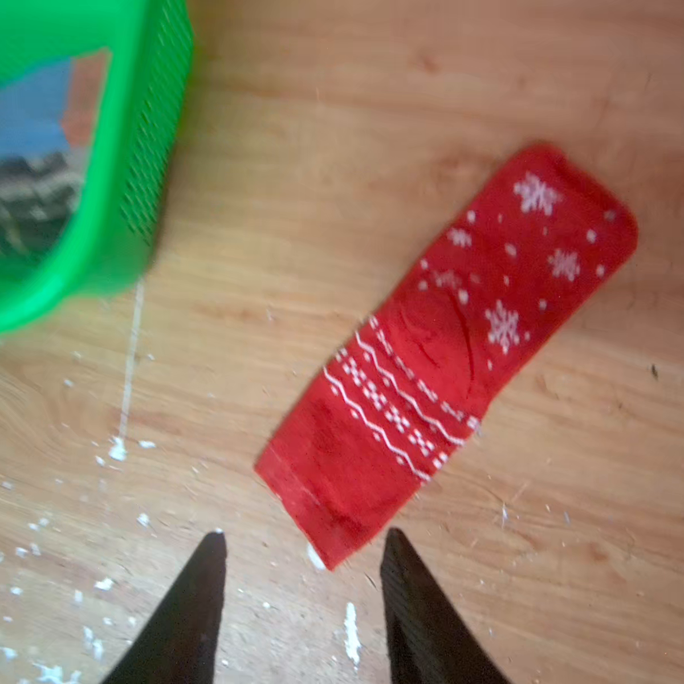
| side shift to align with the red snowflake sock | right 74 millimetres |
| fingertip plane to the red snowflake sock | 122 millimetres |
